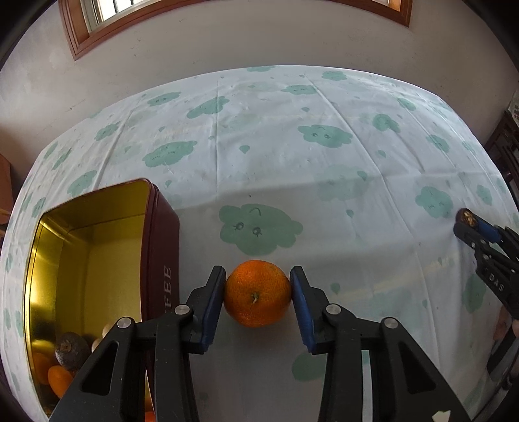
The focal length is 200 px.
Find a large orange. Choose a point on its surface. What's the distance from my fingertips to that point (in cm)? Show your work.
Where the fingertips would meet: at (257, 273), depth ≈ 13.1 cm
Large orange: at (258, 292), depth ≈ 9.5 cm
Forward = object depth − fingertip depth = 9.5 − 13.1 = -3.6 cm
Right of the fingertips ≈ 0.0 cm
Down from the fingertips ≈ 0.1 cm
Total distance = √(forward² + right² + down²) = √((-3.6)² + 0.0² + 0.1²) = 3.6 cm
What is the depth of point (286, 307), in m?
0.10
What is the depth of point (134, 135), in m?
0.24
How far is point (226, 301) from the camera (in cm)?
10.1
